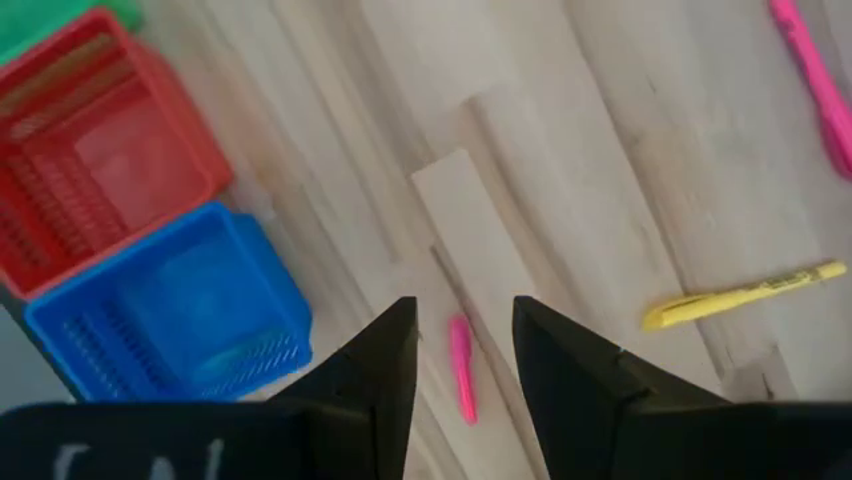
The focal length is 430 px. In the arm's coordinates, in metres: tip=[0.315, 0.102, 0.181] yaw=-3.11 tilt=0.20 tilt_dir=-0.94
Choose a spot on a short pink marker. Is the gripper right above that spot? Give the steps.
Short pink marker: pixel (459, 331)
Spot straight below the gripper: (477, 220)
Error right in the picture ≈ -0.012 m
Error up in the picture ≈ -0.082 m
Picture right, in the arm's axes = (cos(yaw), sin(yaw)) = (cos(-3.11), sin(-3.11)) = (-1.000, -0.032)
Picture up, in the arm's axes = (-sin(yaw), cos(yaw)) = (0.032, -1.000)
Move = error right × picture right + error up × picture up = -0.012 × (-1.000, -0.032) + (-0.082) × (0.032, -1.000) = (0.009, 0.082) m
New position = tip + move = (0.315, 0.102) + (0.009, 0.082) = (0.324, 0.184) m
Distance to move = √(0.009² + 0.082²) = 0.082 m
Lined up (within 0.02 m)? 0.082 ≥ 0.02, so no
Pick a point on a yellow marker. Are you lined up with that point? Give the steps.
Yellow marker: pixel (694, 307)
Spot straight below the gripper: (477, 220)
Error right in the picture ≈ 0.152 m
Error up in the picture ≈ -0.060 m
Picture right, in the arm's axes = (cos(yaw), sin(yaw)) = (cos(-3.11), sin(-3.11)) = (-1.000, -0.032)
Picture up, in the arm's axes = (-sin(yaw), cos(yaw)) = (0.032, -1.000)
Move = error right × picture right + error up × picture up = 0.152 × (-1.000, -0.032) + (-0.060) × (0.032, -1.000) = (-0.154, 0.055) m
New position = tip + move = (0.315, 0.102) + (-0.154, 0.055) = (0.161, 0.157) m
Distance to move = √((-0.154)² + 0.055²) = 0.164 m
Lined up (within 0.02 m)? 0.164 ≥ 0.02, so no
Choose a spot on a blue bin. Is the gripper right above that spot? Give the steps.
Blue bin: pixel (176, 324)
Spot straight below the gripper: (477, 220)
Error right in the picture ≈ -0.227 m
Error up in the picture ≈ -0.080 m
Picture right, in the arm's axes = (cos(yaw), sin(yaw)) = (cos(-3.11), sin(-3.11)) = (-1.000, -0.032)
Picture up, in the arm's axes = (-sin(yaw), cos(yaw)) = (0.032, -1.000)
Move = error right × picture right + error up × picture up = -0.227 × (-1.000, -0.032) + (-0.080) × (0.032, -1.000) = (0.224, 0.087) m
New position = tip + move = (0.315, 0.102) + (0.224, 0.087) = (0.539, 0.189) m
Distance to move = √(0.224² + 0.087²) = 0.240 m
Lined up (within 0.02 m)? 0.240 ≥ 0.02, so no
